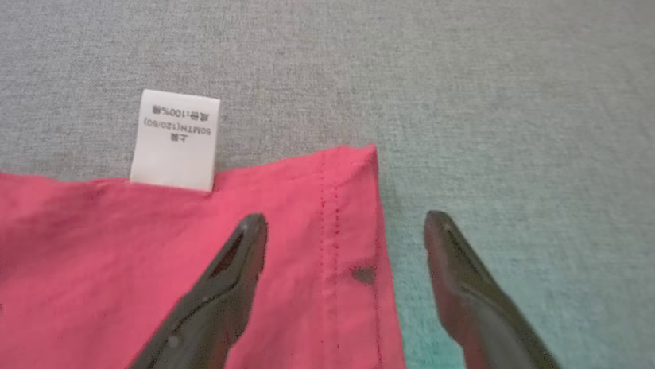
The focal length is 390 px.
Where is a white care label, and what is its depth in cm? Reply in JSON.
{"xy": [176, 135], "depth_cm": 14.7}
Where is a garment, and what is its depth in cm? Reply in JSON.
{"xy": [9, 278], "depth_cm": 12.5}
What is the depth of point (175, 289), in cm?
12.9
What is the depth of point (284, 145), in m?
0.161
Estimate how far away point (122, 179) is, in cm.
14.7
